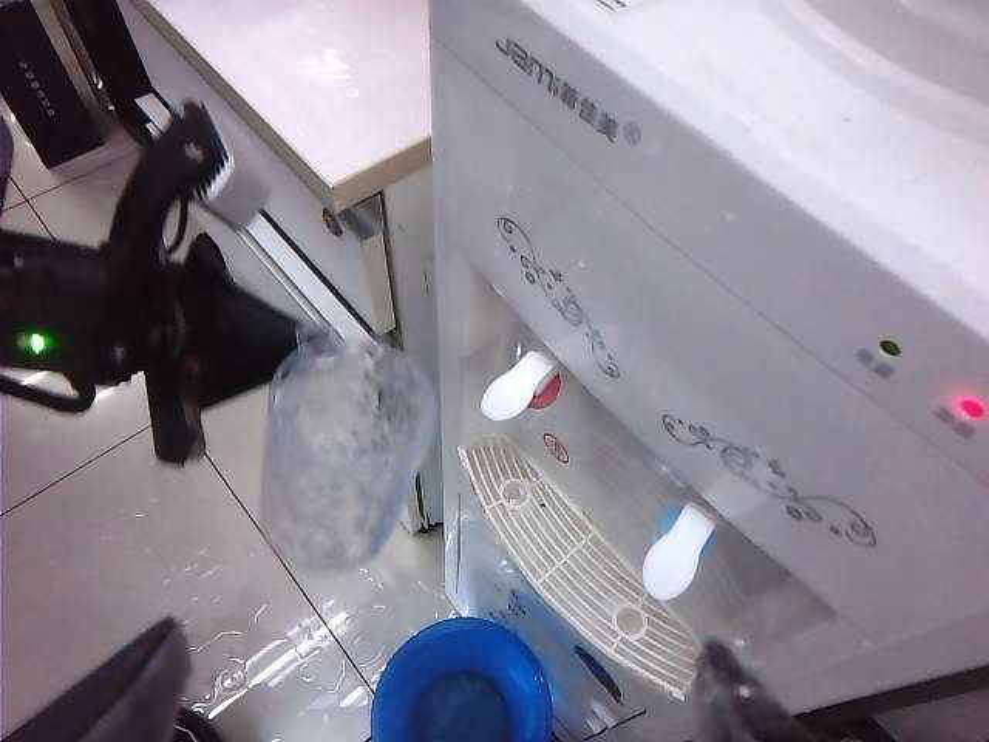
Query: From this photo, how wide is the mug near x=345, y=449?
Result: 72 millimeters
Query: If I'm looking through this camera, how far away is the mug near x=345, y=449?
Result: 311 millimeters
